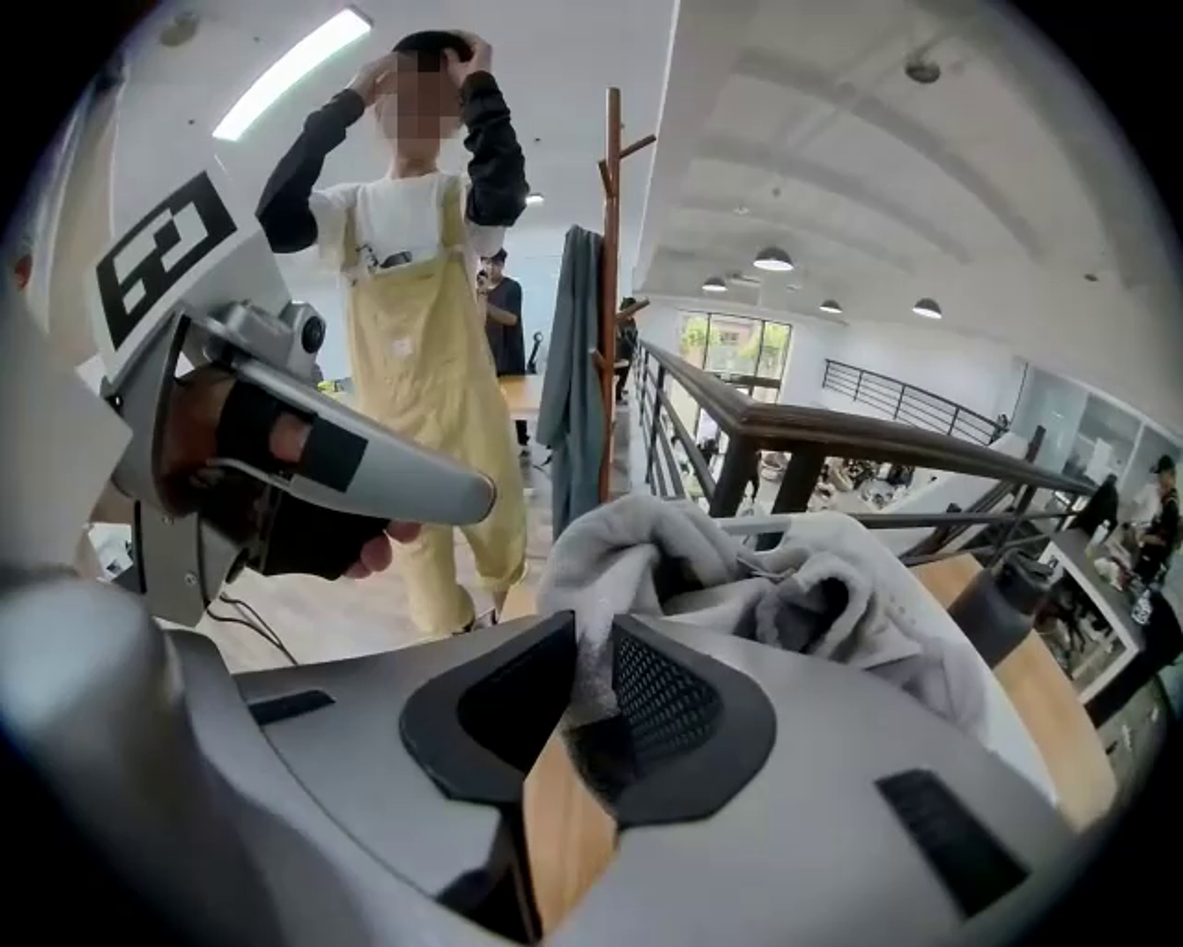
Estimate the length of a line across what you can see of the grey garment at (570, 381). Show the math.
Actual span ≈ 12.7 cm
Edge pixels: (544, 380), (599, 384)
Span in pixels = sqrt((599 - 544)^2 + (384 - 380)^2) = 55 px
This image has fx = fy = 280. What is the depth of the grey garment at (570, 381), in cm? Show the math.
Distance = focal length * actual span / span in pixels = 280 * 12.7 / 55 = 64.7 cm
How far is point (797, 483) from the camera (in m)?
0.478
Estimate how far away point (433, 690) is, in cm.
5.3
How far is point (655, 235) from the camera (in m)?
2.285
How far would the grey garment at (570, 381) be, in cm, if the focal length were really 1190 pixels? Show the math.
Distance = focal length * actual span / span in pixels = 1190 * 12.7 / 55 = 274.8 cm
